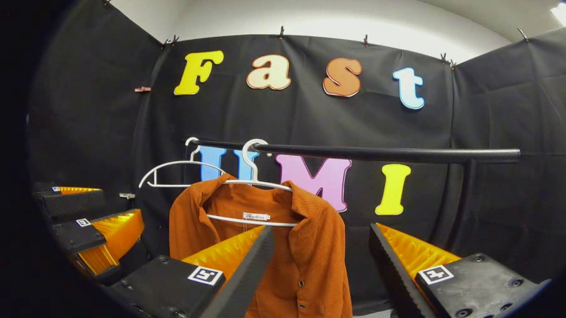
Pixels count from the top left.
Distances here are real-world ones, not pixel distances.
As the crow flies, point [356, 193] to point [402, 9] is 183.4 centimeters.
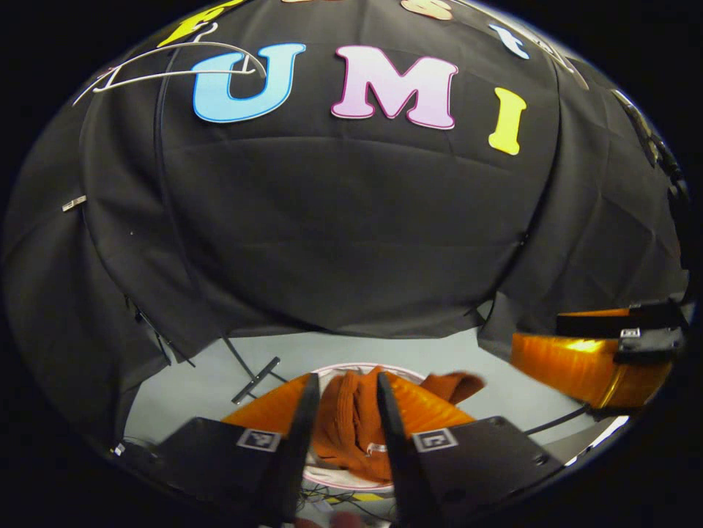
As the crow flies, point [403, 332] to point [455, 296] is 30.6 centimeters.
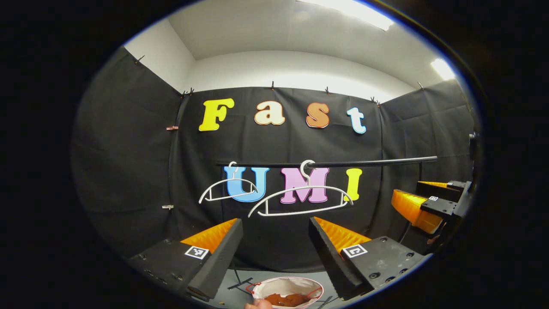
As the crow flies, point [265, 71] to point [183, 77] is 97.3 centimeters.
